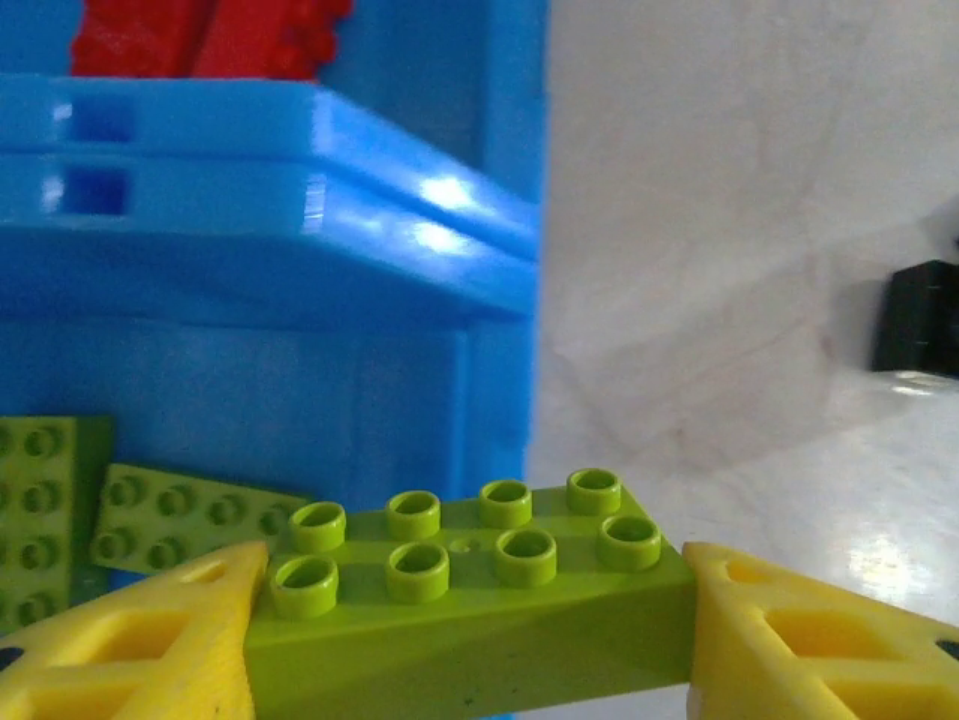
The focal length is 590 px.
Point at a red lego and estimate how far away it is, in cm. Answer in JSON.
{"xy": [258, 38], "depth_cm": 16.4}
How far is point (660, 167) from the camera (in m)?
0.191
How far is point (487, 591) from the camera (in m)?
0.076
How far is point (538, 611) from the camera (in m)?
0.074
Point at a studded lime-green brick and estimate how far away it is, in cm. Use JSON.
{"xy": [161, 518], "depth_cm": 17.6}
